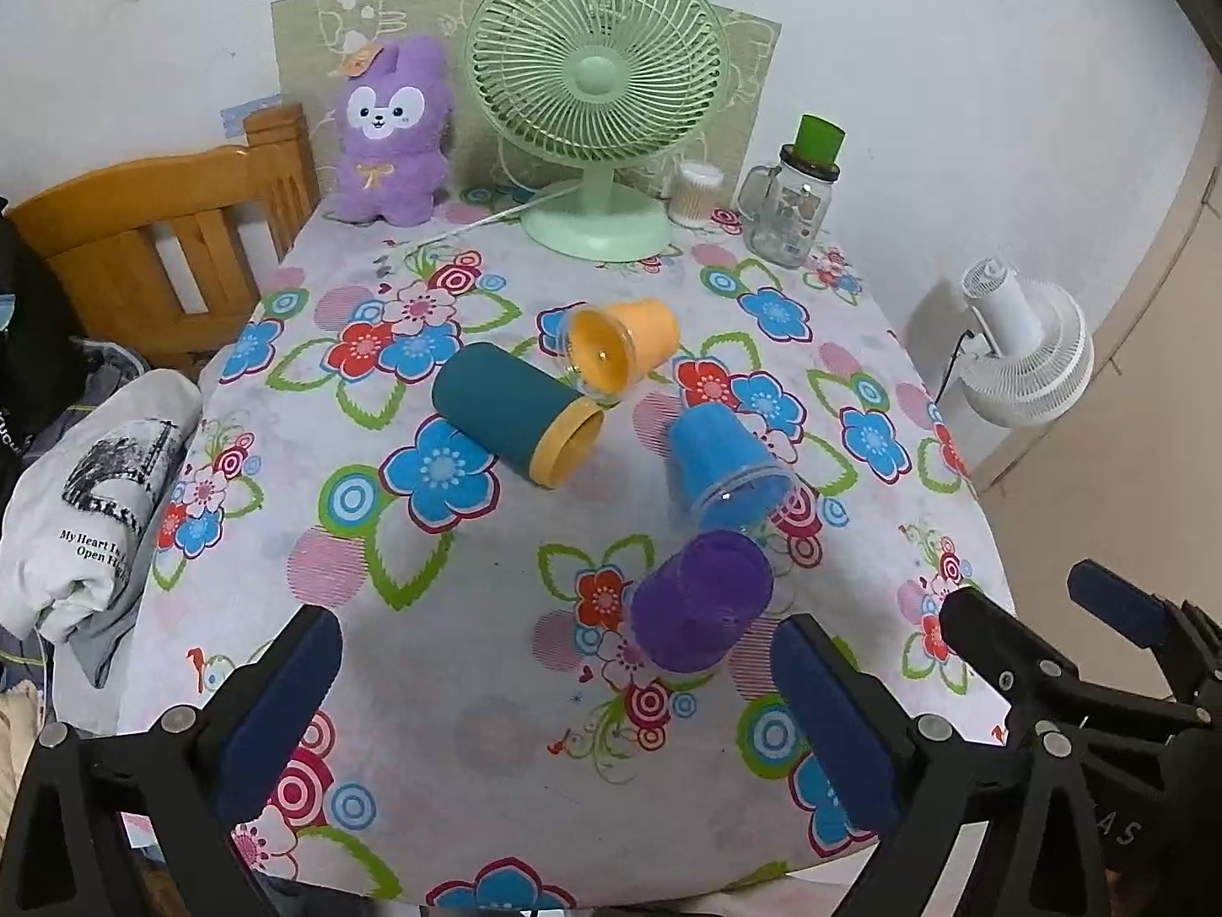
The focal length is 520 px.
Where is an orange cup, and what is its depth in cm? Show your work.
Location: (615, 342)
Edge pixels: (563, 357), (678, 343)
Apparent size = sqrt((678 - 563)^2 + (357 - 343)^2) = 116 px
Real size: about 9.4 cm
Distance from the camera = focal length * real size / apparent size = 520 * 9.4 / 116 = 42.1 cm
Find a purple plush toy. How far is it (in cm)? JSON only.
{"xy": [395, 106], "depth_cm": 44.5}
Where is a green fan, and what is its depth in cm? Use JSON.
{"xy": [596, 56], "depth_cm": 30.8}
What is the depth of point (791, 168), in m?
0.465
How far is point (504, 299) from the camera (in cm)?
47.3
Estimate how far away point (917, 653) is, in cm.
29.8
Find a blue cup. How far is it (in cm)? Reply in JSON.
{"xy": [732, 483], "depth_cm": 29.0}
